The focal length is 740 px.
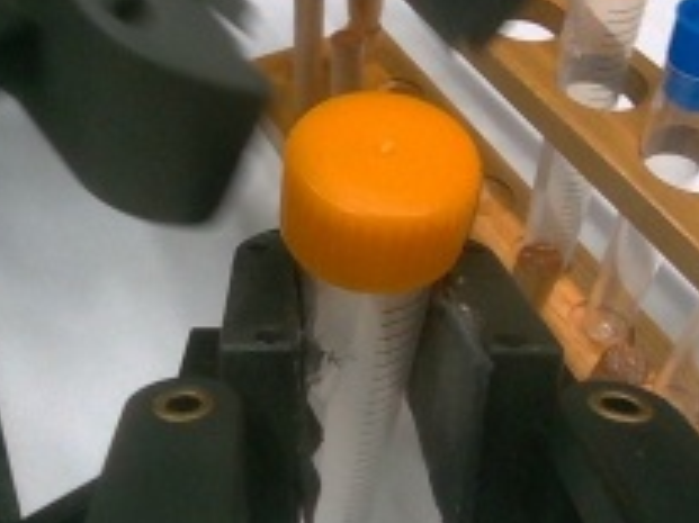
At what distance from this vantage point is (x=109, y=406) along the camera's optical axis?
219mm

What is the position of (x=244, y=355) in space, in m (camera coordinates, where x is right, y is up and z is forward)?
(-0.010, -0.009, 0.072)

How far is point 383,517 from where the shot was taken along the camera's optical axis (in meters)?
0.203

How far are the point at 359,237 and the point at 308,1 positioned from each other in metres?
0.188

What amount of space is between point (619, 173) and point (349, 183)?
0.123m

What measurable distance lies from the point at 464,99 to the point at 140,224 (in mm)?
145

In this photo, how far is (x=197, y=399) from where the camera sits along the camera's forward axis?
0.225 feet

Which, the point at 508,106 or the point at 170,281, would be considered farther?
the point at 508,106

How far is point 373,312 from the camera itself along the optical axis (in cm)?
7.7

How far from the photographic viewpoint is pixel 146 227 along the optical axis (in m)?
0.264

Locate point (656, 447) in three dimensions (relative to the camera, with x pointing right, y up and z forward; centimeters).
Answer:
(2.6, -1.6, 6.6)

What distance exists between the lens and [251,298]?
80 mm

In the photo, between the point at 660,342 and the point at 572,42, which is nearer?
the point at 572,42

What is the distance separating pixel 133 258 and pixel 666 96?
0.175 m

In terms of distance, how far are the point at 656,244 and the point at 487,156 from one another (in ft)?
0.367

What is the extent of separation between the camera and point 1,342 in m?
0.230

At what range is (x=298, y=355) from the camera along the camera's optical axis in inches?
2.91

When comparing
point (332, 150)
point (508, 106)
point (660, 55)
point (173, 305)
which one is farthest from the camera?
point (660, 55)

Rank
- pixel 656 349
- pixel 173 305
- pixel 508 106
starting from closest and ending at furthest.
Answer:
pixel 656 349
pixel 173 305
pixel 508 106

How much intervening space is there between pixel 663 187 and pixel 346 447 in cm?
10.5

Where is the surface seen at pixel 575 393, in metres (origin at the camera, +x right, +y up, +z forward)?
(0.022, -0.013, 0.074)

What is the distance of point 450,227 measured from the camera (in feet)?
0.212
